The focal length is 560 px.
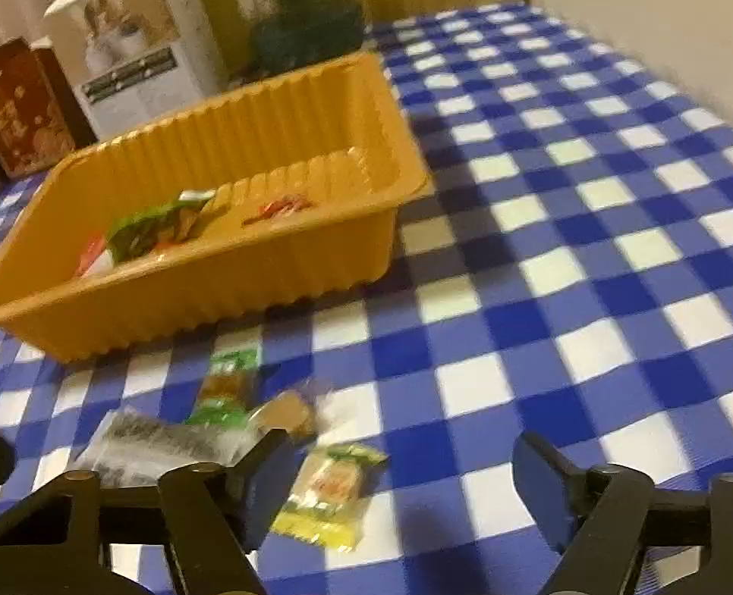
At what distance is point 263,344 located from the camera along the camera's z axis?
0.286 metres

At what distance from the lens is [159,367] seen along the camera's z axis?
11.52 inches

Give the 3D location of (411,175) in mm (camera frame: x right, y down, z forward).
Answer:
(20, -54, 247)

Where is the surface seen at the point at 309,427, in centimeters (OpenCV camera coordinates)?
(-2.4, 5.5, 23.4)

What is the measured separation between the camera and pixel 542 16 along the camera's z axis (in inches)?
22.73

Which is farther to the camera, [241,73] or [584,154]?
[241,73]

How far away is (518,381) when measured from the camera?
0.230 meters

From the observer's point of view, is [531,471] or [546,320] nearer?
[531,471]

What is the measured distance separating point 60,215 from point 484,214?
305 millimetres

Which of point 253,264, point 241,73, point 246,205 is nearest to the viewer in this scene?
point 253,264

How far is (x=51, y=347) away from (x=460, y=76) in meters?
0.400

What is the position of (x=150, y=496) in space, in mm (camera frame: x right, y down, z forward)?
(-36, 33, 86)

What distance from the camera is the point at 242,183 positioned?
0.422 metres

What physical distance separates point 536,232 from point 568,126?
0.127m

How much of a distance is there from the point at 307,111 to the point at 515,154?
15.4 cm

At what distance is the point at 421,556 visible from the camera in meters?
0.184

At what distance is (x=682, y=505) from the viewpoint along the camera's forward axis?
0.075 metres

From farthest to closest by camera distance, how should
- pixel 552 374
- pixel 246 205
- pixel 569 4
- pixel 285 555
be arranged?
pixel 569 4
pixel 246 205
pixel 552 374
pixel 285 555

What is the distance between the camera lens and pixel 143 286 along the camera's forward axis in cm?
26.9

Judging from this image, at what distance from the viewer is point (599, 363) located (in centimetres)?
22.6

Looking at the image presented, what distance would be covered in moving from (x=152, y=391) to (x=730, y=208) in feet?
1.098

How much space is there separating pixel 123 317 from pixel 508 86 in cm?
35.6
